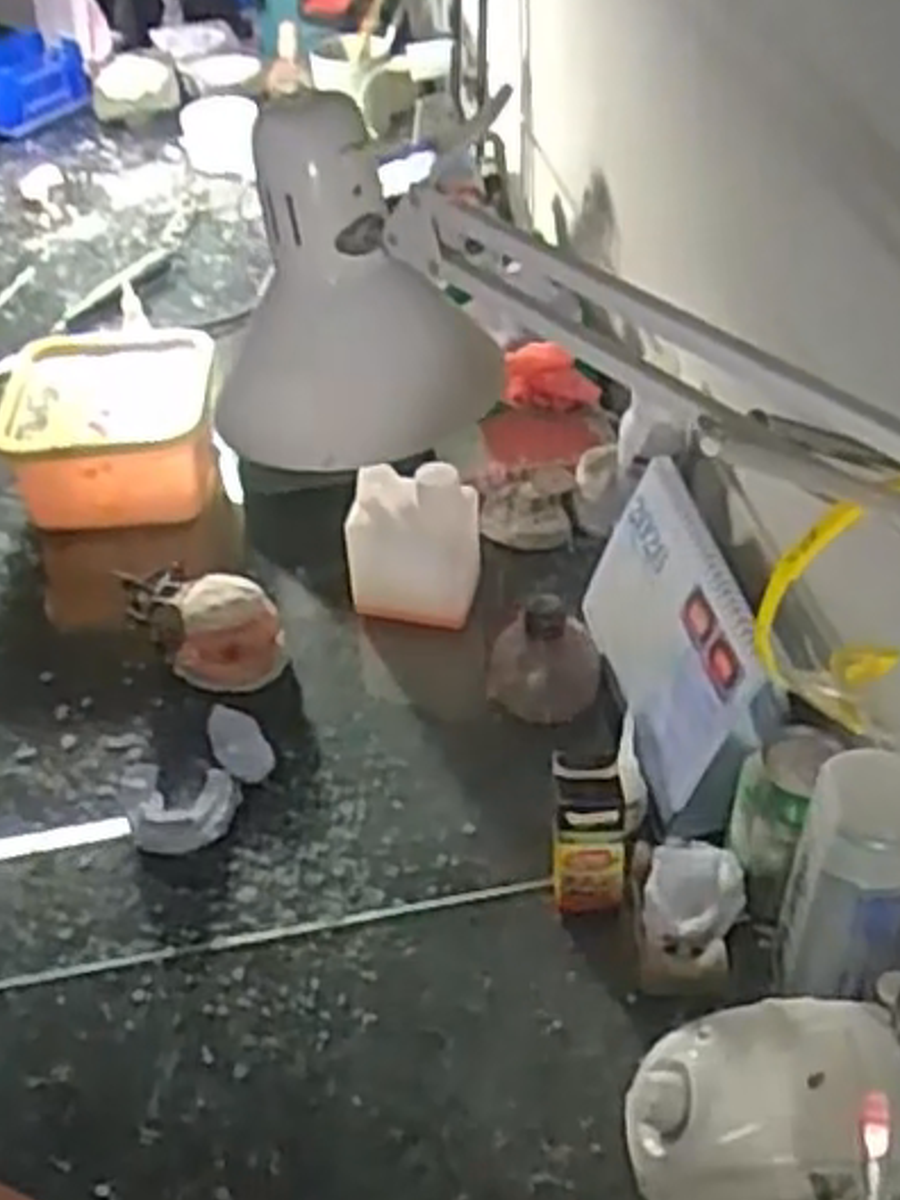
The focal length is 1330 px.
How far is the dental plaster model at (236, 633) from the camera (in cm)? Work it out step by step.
Endpoints: (228, 573), (228, 695)
True span ≈ 9.1 cm
Span in pixels = 695 - 573 = 122 px
Depth = focal length * true span / span in pixels = 1330 * 9.1 / 122 = 99.2 cm
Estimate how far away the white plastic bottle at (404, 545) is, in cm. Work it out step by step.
Endpoints: (431, 461), (432, 629)
True span ≈ 12.8 cm
Span in pixels = sqrt((432 - 431)^2 + (629 - 461)^2) = 168 px
Depth = focal length * true span / span in pixels = 1330 * 12.8 / 168 = 101.3 cm
